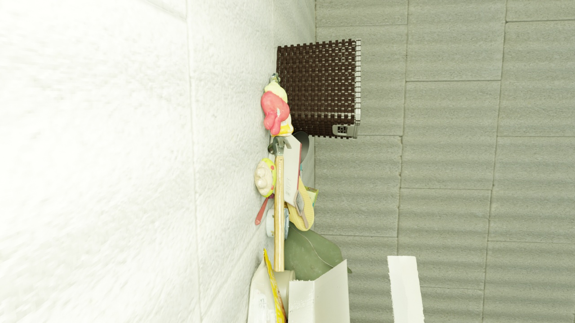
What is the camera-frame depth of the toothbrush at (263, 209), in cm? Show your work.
Edges: (272, 193), (255, 224)
Actual size parallel to the image plane ≈ 8.8 cm
Size in the image = √((272 - 255)² + (224 - 193)²) = 35 px
Focal length ≈ 410 px
Distance = focal length × actual size / size in the image = 410 × 8.8 / 35 = 103.1 cm
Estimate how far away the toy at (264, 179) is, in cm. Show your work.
Edges: (267, 157), (264, 197)
Actual size parallel to the image plane ≈ 9.0 cm
Size in the image = √((267 - 264)² + (197 - 157)²) = 40 px
Distance = focal length × actual size / size in the image = 410 × 9.0 / 40 = 92.2 cm
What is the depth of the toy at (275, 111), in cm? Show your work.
Edges: (272, 81), (279, 134)
Actual size parallel to the image plane ≈ 13.0 cm
Size in the image = √((279 - 272)² + (134 - 81)²) = 53 px
Distance = focal length × actual size / size in the image = 410 × 13.0 / 53 = 100.6 cm
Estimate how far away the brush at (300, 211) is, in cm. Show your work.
Edges: (300, 188), (306, 230)
Actual size parallel to the image plane ≈ 12.4 cm
Size in the image = √((306 - 300)² + (230 - 188)²) = 42 px
Distance = focal length × actual size / size in the image = 410 × 12.4 / 42 = 121.0 cm
